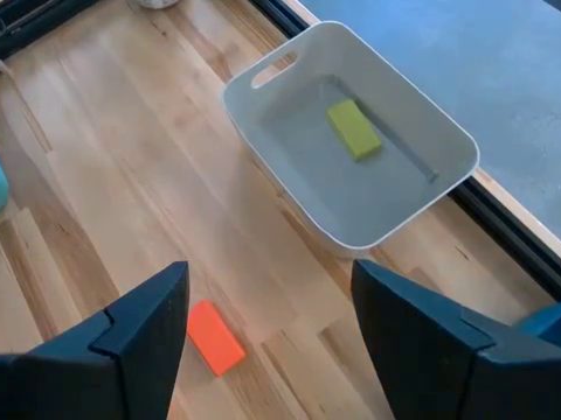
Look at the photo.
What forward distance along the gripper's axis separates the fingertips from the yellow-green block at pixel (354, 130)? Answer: 29.8 cm.
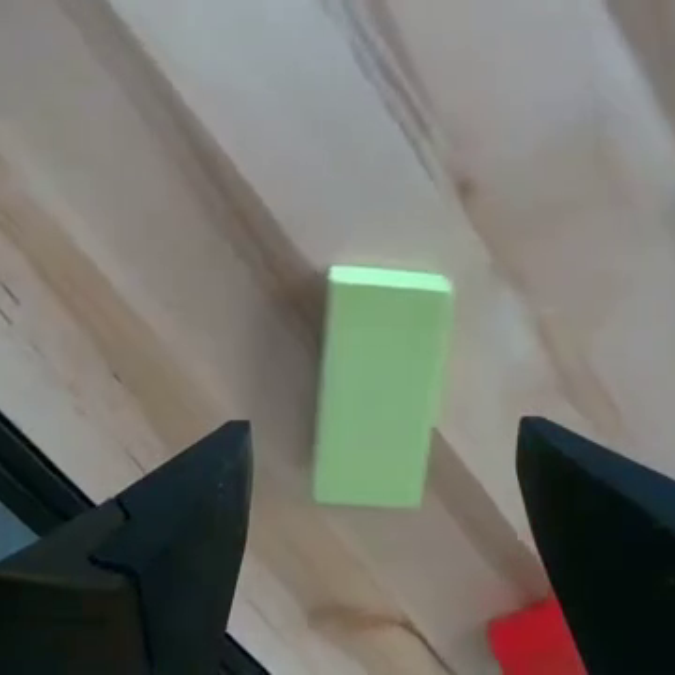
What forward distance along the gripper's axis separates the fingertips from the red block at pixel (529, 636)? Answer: 4.7 cm.
